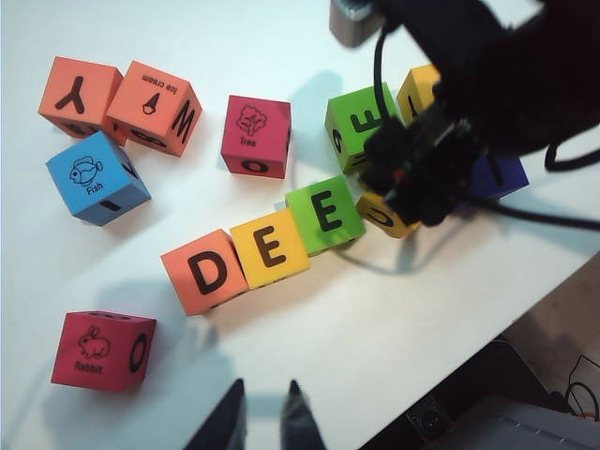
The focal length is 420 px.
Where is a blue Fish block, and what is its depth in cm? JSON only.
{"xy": [97, 178], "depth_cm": 33.1}
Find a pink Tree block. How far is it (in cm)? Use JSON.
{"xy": [255, 137], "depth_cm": 34.1}
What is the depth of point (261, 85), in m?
0.402
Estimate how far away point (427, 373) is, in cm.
36.5
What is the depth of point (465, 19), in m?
0.199
